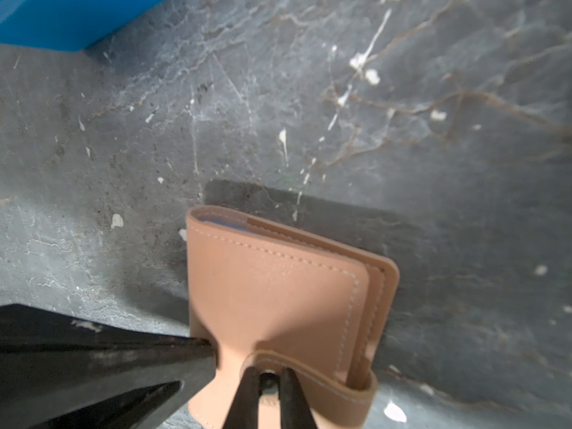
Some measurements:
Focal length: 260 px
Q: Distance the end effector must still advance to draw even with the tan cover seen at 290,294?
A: 0.7 cm
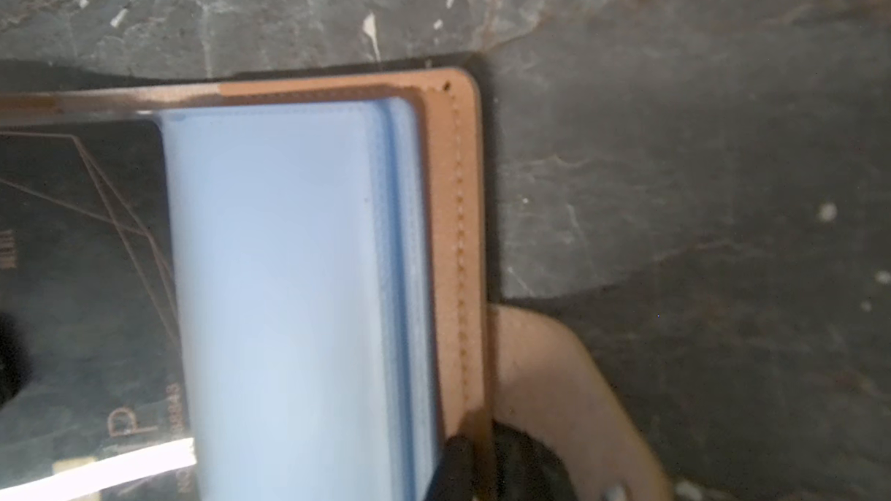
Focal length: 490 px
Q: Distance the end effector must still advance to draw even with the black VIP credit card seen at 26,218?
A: 2.8 cm
